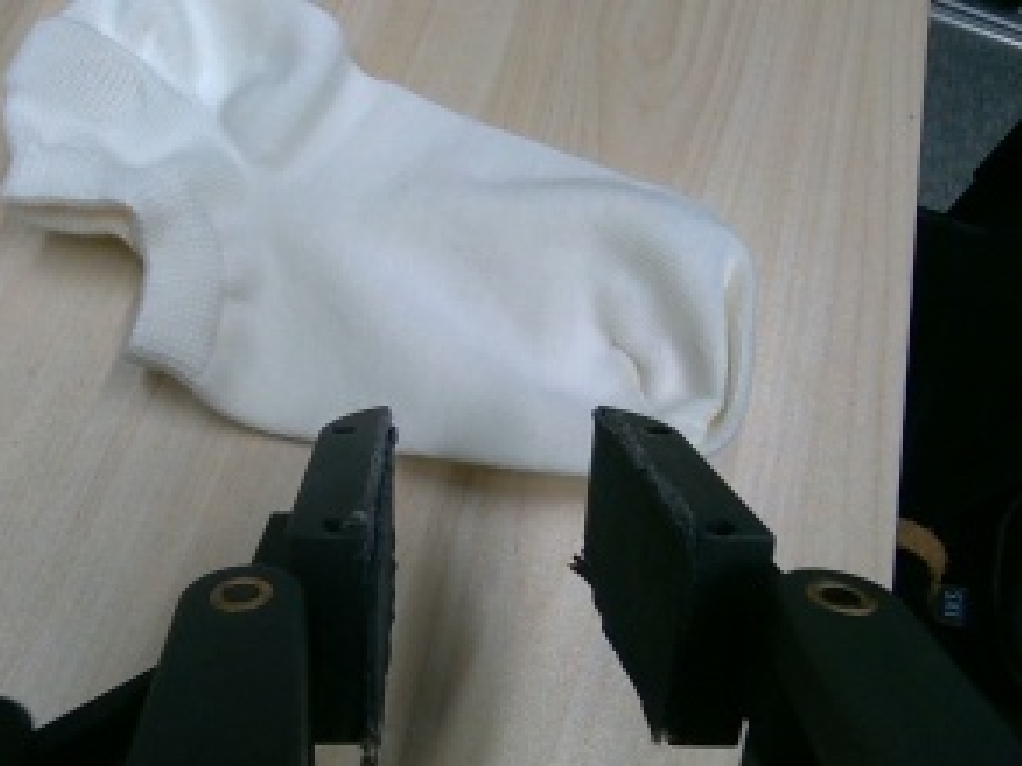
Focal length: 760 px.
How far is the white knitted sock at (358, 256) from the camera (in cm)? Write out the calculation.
Physical size ≈ 15.1 cm
Endpoints: (8, 75), (719, 444)
Size in pixels = √((719 - 8)² + (444 - 75)²) = 801 px
Distance from the camera = focal length · physical size / size in pixels = 760 · 15.1 / 801 = 14.3 cm
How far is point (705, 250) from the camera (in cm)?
15.2
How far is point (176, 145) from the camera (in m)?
0.151
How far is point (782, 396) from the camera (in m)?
0.160
